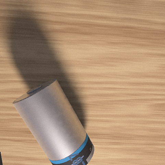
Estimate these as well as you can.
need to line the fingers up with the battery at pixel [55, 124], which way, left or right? Left, judging by the image.
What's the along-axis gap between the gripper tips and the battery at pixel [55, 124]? 17 mm ahead.
